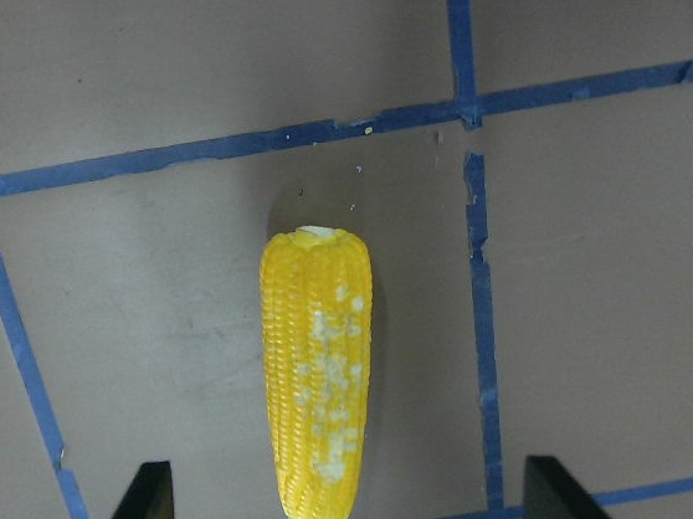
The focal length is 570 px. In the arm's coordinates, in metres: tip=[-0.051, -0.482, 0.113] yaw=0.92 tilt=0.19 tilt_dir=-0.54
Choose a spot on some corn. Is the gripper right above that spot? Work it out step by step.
Corn: at (317, 378)
Going straight down, the gripper lands at: (325, 354)
Offset right in the picture ≈ -0.004 m
Offset up in the picture ≈ -0.010 m
Picture right, in the arm's axes = (cos(yaw), sin(yaw)) = (cos(0.92), sin(0.92)) = (0.606, 0.796)
Picture up, in the arm's axes = (-sin(yaw), cos(yaw)) = (-0.796, 0.606)
Move = offset right · picture right + offset up · picture up = -0.004 · (0.606, 0.796) + (-0.010) · (-0.796, 0.606) = (0.006, -0.009) m
New position = tip + move = (-0.051, -0.482) + (0.006, -0.009) = (-0.045, -0.491) m
Length of the move = √(0.006² + (-0.009)²) = 0.011 m
Lined up (within 0.02 m)? 0.011 < 0.02, so yes
